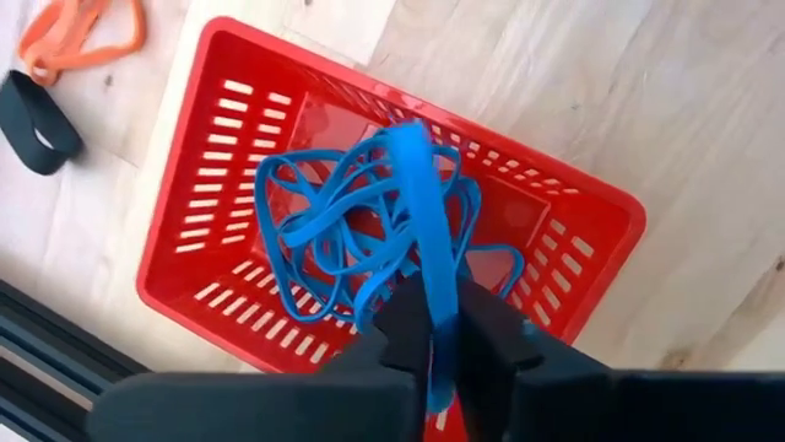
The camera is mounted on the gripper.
Query: Relative to the hand, does the red basket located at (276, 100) fall on the left or right?
Result: left
Query: How far away from the viewer does the red basket sit in m? Digits only.
Result: 0.172
